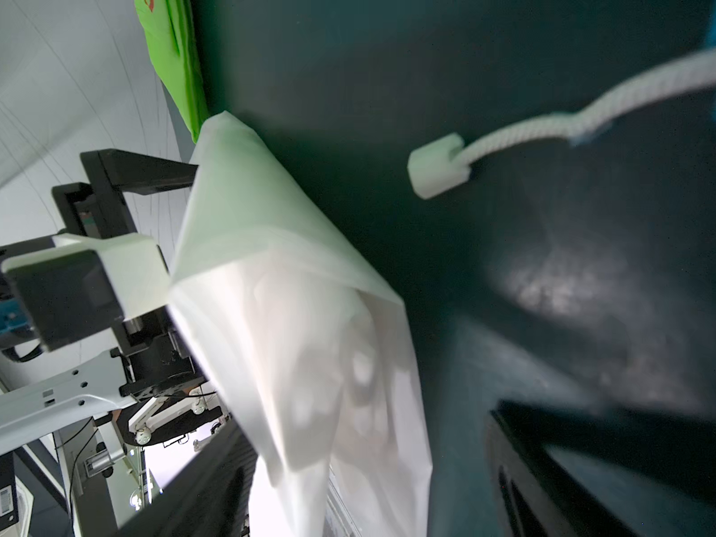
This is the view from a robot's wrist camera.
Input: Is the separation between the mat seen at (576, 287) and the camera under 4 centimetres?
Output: no
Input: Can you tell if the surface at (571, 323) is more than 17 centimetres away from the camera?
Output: no
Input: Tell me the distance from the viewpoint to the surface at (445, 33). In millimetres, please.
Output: It's 79 millimetres away.
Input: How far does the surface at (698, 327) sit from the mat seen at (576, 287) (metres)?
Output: About 0.019 metres apart.
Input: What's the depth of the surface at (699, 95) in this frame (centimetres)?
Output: About 4.7 centimetres.
